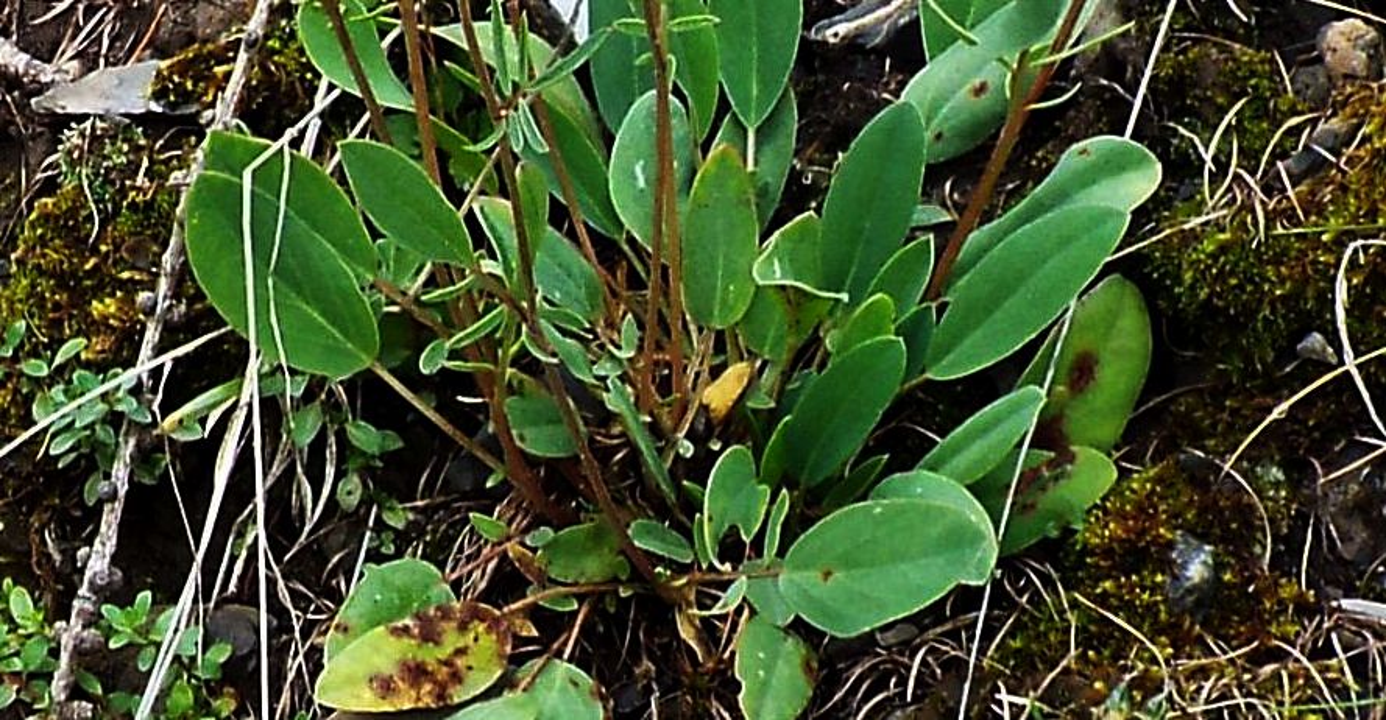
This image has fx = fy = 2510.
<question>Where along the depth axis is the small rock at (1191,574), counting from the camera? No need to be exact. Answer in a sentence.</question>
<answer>Measured from the camera, the small rock at (1191,574) is 0.45 m away.</answer>
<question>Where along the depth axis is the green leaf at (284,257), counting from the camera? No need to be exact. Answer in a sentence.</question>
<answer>Measured from the camera, the green leaf at (284,257) is 0.44 m away.</answer>
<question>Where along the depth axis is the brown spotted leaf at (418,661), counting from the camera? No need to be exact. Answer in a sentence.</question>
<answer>Measured from the camera, the brown spotted leaf at (418,661) is 0.45 m away.</answer>
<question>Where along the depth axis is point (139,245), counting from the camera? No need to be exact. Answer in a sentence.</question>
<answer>Measured from the camera, point (139,245) is 0.52 m away.</answer>
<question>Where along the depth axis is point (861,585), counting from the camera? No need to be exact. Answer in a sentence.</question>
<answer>Measured from the camera, point (861,585) is 0.44 m away.</answer>
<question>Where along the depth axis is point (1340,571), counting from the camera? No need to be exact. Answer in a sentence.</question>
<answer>Measured from the camera, point (1340,571) is 0.46 m away.</answer>
